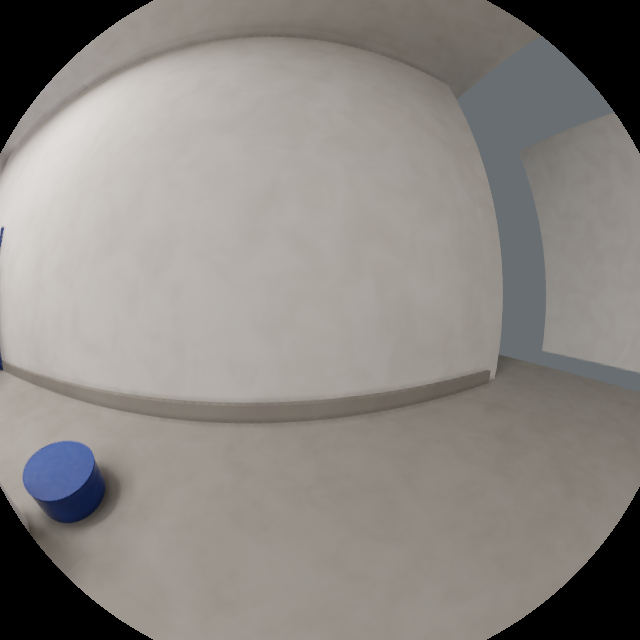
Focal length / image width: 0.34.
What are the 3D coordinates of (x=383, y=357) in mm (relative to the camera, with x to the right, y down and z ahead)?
(438, 259, 1443)

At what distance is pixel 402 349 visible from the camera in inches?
57.87

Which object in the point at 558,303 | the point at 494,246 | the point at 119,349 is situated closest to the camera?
the point at 119,349

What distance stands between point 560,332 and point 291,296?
459.8 centimetres

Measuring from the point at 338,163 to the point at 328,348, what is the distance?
129.4 centimetres

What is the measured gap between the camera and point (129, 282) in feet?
3.426

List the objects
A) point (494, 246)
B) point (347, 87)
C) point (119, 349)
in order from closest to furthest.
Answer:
point (119, 349) → point (347, 87) → point (494, 246)

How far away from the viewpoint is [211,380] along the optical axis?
48.05 inches

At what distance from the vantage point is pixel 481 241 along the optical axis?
158.6 cm

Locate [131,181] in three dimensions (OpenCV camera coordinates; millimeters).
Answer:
(-1415, -1039, 947)

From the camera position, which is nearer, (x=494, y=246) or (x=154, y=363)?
(x=154, y=363)

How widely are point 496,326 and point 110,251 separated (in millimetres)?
3421

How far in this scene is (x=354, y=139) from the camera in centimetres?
126.5

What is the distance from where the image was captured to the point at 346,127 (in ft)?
4.075

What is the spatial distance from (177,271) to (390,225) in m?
1.446

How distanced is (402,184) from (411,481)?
1.896 meters

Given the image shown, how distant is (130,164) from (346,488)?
99.29 inches

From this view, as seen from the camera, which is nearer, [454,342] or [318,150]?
[318,150]

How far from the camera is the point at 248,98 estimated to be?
105.0cm

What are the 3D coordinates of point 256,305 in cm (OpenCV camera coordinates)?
(-37.5, -8.6, 124.5)

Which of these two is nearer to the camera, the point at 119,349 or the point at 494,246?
the point at 119,349

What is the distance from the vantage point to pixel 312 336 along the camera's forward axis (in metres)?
1.329

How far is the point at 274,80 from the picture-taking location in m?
1.060
